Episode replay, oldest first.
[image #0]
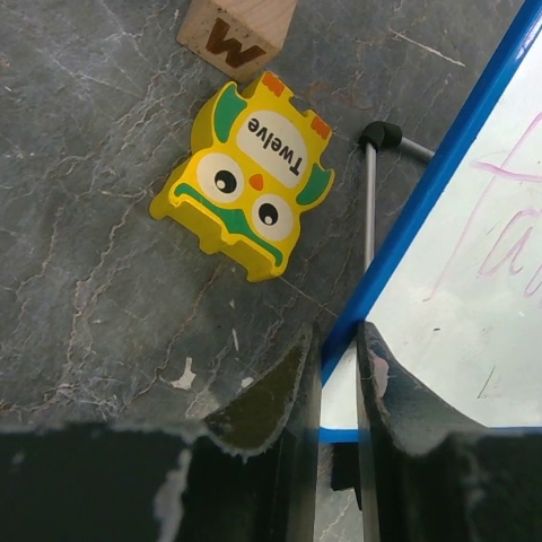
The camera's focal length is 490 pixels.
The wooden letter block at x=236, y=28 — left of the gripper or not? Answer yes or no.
yes
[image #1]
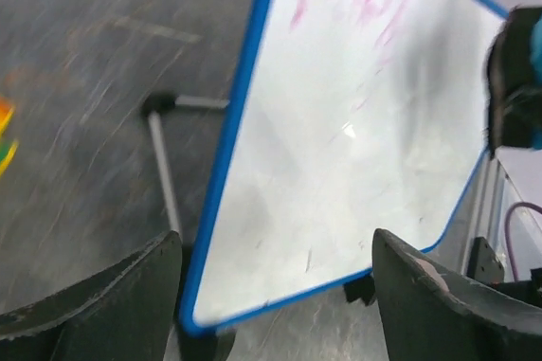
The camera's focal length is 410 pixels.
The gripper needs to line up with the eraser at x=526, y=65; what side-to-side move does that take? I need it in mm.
116 mm to the right
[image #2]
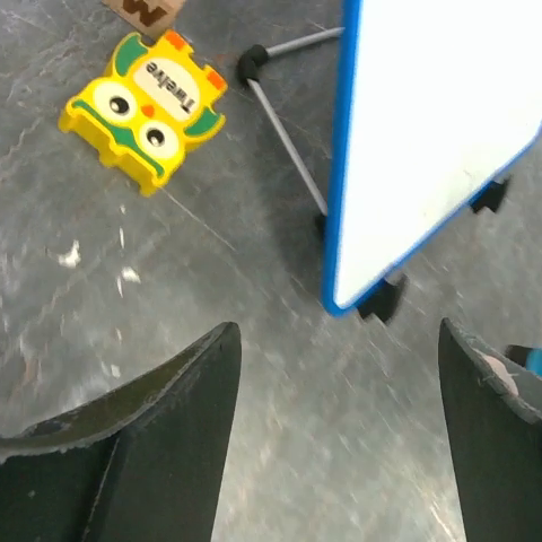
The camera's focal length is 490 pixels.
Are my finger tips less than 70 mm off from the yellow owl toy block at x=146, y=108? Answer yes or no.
no
